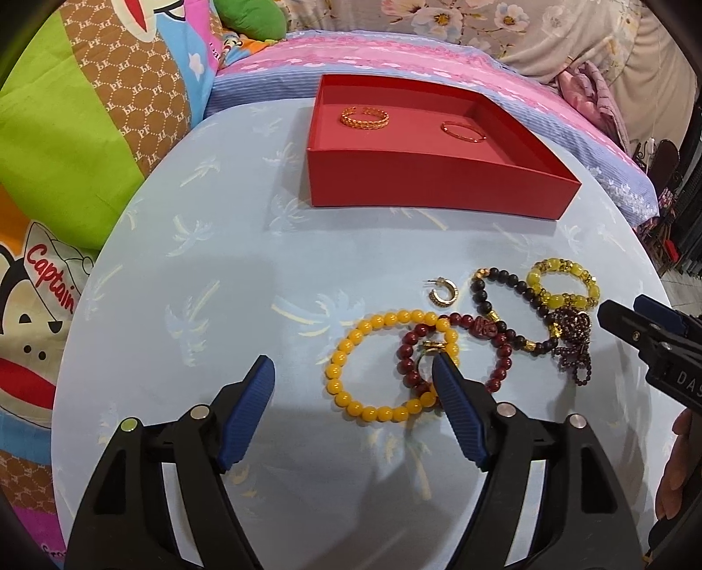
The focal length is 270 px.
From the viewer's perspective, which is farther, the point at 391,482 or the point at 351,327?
the point at 351,327

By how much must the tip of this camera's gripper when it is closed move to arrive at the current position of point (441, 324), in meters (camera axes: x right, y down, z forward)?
(0.050, -0.013, 0.010)

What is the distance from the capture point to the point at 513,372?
0.13 m

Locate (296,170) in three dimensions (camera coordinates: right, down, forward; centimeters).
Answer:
(-4.8, -10.2, 22.1)

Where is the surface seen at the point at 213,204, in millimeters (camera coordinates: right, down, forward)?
(-112, -65, 194)

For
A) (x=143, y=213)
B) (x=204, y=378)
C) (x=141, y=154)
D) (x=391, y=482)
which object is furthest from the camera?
(x=141, y=154)

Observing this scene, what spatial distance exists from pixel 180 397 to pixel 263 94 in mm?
463

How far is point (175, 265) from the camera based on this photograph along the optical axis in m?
0.16

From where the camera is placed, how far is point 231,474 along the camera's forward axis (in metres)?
0.10

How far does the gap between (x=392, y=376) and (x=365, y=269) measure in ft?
0.22

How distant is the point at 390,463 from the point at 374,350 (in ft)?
0.20

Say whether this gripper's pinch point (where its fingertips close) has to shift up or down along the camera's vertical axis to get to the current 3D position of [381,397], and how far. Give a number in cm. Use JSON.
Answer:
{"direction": "down", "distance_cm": 2.1}

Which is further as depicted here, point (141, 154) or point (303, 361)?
point (141, 154)

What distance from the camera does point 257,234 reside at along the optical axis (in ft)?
0.58

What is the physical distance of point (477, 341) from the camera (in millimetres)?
141

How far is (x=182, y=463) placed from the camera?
47 mm

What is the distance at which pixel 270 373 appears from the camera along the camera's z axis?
0.363 feet

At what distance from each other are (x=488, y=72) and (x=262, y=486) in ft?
3.38

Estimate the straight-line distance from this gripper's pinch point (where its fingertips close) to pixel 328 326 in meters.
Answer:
0.02

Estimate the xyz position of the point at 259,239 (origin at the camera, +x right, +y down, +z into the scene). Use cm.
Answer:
(-6.2, -3.1, 17.5)

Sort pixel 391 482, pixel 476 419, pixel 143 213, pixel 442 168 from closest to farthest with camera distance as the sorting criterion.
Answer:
pixel 476 419, pixel 391 482, pixel 442 168, pixel 143 213

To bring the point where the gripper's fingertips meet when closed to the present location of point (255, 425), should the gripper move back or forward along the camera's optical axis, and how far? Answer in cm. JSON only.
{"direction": "back", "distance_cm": 4.5}

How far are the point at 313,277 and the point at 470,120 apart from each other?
1.169 ft

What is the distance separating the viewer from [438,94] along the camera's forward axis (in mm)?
302

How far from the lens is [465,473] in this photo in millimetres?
101

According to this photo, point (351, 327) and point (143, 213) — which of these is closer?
point (351, 327)

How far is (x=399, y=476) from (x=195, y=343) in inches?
5.06
